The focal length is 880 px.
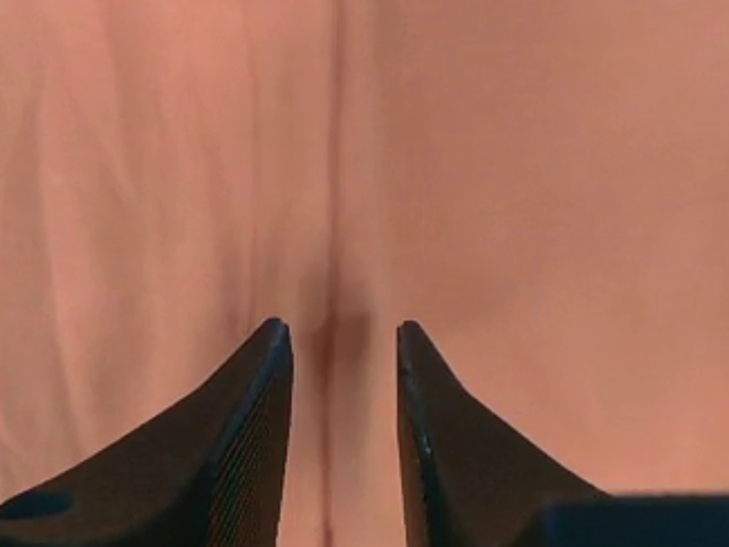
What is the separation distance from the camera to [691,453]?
20.3 centimetres

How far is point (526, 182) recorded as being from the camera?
0.569ft

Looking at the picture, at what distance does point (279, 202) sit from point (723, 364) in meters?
0.11

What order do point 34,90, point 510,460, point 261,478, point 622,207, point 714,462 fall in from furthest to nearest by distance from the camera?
point 714,462 > point 622,207 > point 34,90 > point 261,478 > point 510,460

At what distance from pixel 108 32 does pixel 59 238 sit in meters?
0.04

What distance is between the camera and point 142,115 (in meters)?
0.16

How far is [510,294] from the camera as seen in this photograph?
18.2 centimetres

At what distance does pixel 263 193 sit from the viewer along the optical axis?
167 millimetres

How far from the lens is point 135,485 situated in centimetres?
8.2

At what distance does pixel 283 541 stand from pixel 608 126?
0.367 ft

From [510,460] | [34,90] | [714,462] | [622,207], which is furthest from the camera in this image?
[714,462]

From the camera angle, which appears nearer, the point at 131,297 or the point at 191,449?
the point at 191,449

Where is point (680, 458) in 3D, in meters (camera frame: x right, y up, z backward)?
(0.073, -0.043, -0.203)

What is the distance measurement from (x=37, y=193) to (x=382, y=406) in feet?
0.27

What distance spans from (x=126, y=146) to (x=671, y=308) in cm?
11.7

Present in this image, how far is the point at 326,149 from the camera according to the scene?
0.17 metres

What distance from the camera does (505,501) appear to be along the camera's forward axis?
7.7 centimetres

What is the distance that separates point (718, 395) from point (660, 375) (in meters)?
0.02

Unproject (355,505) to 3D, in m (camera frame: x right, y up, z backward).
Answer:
(-0.002, -0.051, -0.195)

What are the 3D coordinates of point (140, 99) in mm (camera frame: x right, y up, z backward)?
(-40, 31, -156)

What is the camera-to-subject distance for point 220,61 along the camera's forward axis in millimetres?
156

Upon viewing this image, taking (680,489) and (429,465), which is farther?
(680,489)

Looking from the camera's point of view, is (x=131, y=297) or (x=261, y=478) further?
(x=131, y=297)
